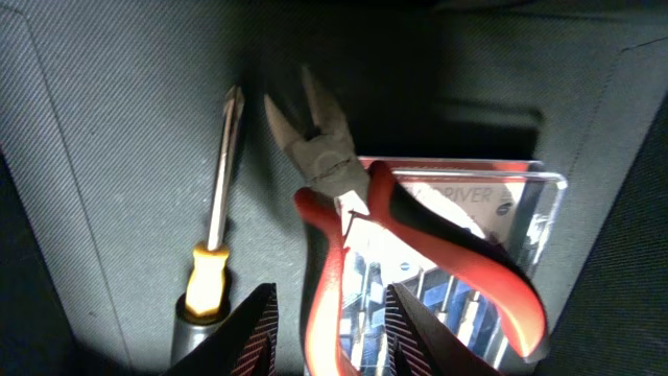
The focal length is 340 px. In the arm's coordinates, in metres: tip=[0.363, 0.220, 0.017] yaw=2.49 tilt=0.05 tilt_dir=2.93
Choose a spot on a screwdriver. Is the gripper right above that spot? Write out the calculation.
Screwdriver: at (200, 318)
Going straight down, the gripper lands at: (330, 311)
Error right in the picture ≈ -0.043 m
Error up in the picture ≈ -0.015 m
Picture right, in the arm's axes = (cos(yaw), sin(yaw)) = (cos(2.49), sin(2.49)) = (-0.795, 0.606)
Picture up, in the arm's axes = (-sin(yaw), cos(yaw)) = (-0.606, -0.795)
Move = error right × picture right + error up × picture up = -0.043 × (-0.795, 0.606) + (-0.015) × (-0.606, -0.795) = (0.043, -0.014) m
New position = tip + move = (0.363, 0.220) + (0.043, -0.014) = (0.406, 0.206) m
Distance to move = √(0.043² + (-0.014)²) = 0.045 m
Lined up (within 0.02 m)? 0.045 ≥ 0.02, so no
